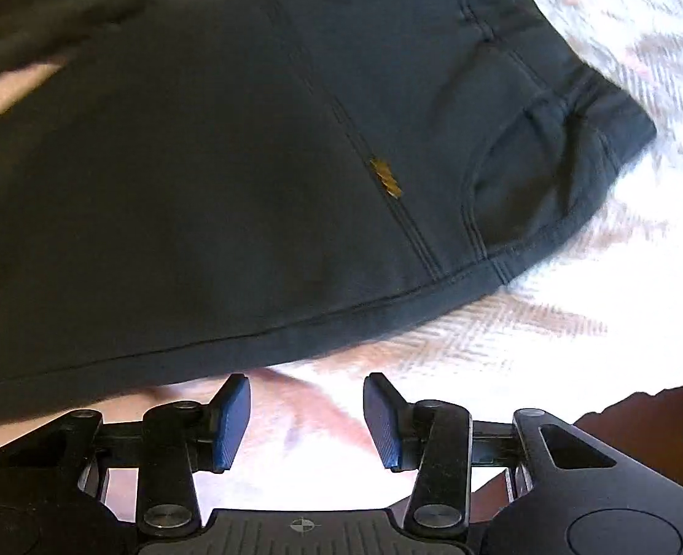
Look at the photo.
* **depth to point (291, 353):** 20 cm
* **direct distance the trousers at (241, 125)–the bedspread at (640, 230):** 22 cm
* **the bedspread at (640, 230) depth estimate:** 21 cm
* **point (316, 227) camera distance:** 20 cm
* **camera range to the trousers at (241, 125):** 21 cm
